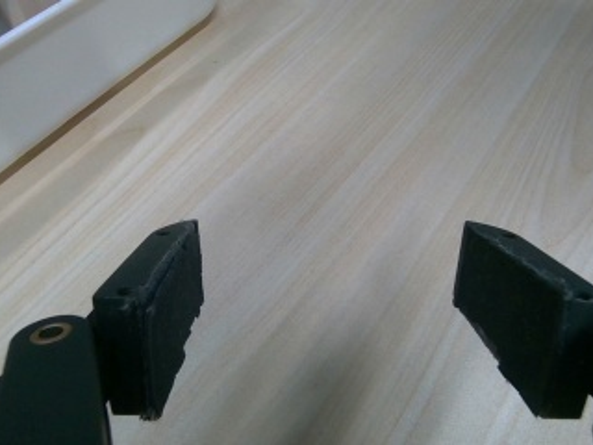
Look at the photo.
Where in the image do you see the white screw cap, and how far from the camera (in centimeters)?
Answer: I can't find the white screw cap in this picture.
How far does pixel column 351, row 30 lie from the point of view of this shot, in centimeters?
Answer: The depth is 21.7 cm.
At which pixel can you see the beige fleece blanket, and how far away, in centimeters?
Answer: I can't tell, because I don't see any beige fleece blanket.
